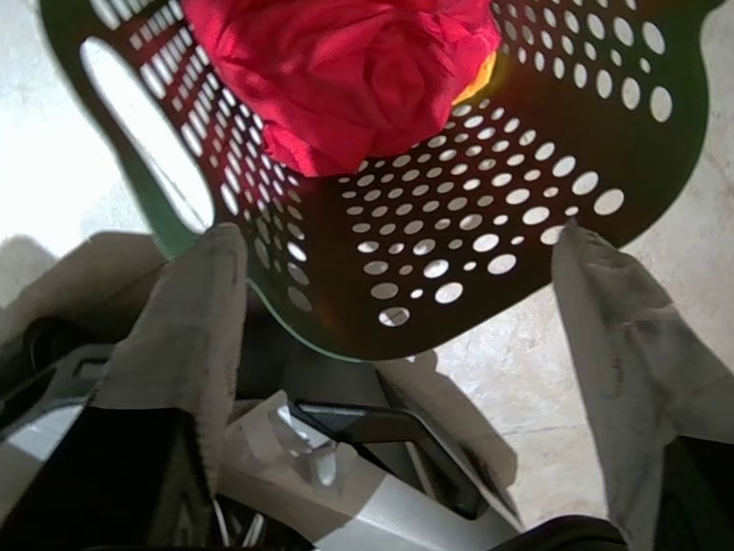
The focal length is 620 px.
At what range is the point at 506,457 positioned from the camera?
2.847ft

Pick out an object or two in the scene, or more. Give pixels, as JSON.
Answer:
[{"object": "pink-red garment", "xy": [347, 38]}]

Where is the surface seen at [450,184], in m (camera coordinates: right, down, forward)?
(0.068, -0.077, 0.522)

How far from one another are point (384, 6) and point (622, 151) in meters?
0.190

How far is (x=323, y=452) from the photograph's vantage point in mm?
525

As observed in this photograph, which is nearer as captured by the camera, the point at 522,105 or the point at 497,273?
the point at 497,273

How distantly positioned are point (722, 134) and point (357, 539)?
1.879 ft

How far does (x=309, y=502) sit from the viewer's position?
0.514 meters

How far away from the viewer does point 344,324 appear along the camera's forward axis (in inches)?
16.93

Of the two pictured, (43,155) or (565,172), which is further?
(43,155)

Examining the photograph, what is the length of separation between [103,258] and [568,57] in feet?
1.557

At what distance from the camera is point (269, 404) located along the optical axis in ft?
1.623

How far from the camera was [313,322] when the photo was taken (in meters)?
0.405

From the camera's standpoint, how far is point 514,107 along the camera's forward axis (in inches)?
21.20

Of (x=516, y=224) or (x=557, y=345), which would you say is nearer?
(x=516, y=224)

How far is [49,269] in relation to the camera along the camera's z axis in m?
0.627

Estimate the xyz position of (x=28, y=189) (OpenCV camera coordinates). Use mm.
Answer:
(-329, -83, 592)

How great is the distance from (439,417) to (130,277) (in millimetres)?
425
